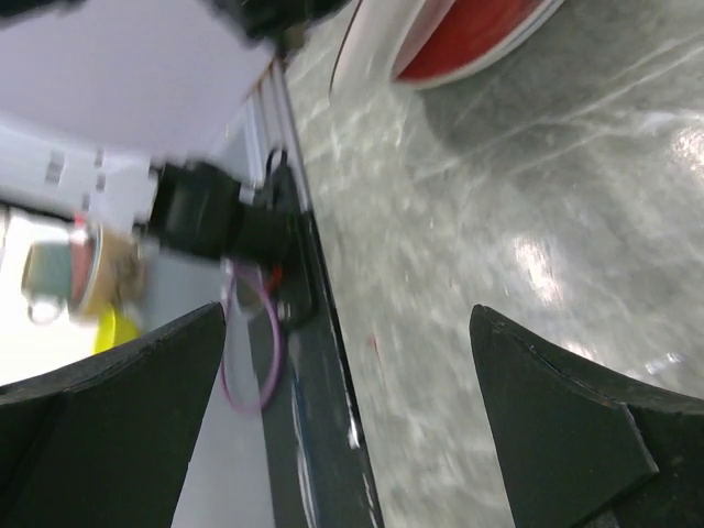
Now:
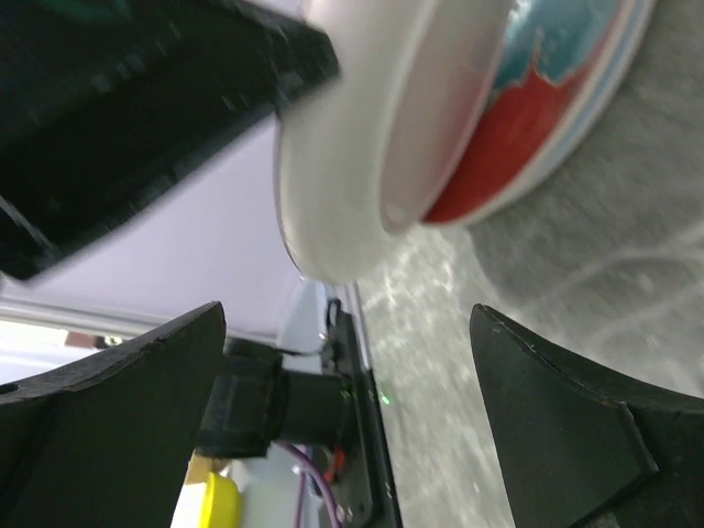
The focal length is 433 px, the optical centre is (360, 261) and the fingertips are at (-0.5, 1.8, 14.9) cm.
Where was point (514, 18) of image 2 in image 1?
out of view
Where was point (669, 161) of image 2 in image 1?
[581, 62]
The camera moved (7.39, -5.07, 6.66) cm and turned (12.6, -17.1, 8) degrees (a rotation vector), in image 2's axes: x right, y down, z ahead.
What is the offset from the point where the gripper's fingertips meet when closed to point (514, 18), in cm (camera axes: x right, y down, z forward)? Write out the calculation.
Same point in image 1: out of view, so can't triangulate
Depth by eye ≈ 26.8 cm
Right of the camera ≈ 9.7 cm
Down from the camera ≈ -15.3 cm
Offset = (right, down, depth) - fingertips = (9.7, -15.3, 26.8) - (-0.5, 1.8, 14.9) = (10.2, -17.1, 11.9) cm
Would closing now pinch that exact spot? no
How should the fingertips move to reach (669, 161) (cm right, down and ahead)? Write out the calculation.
Same point in image 1: (581, 62)
Lens distortion: small
Without the rotation = (581, 62) rotated by (-12.6, 17.1, -8) degrees = (717, 99)
Shift in y = 99 - 161 = -62 px
Pixels from centre = 99 - 261 = -162 px
Depth = (focal length × move down - pixels from centre × move ahead) / shift = (433 × (-5.07) - (-162) × 6.66) / (-62) = (-2195.31 - (-1078.92)) / (-62) = -1116.39 / (-62) = 18.0 cm
Right of the camera ≈ 13.0 cm
Down from the camera ≈ -4.3 cm
Offset = (right, down, depth) - fingertips = (13.0, -4.3, 18.0) - (-0.5, 1.8, 14.9) = (13.5, -6.1, 3.1) cm
Would closing now pinch that exact spot? no
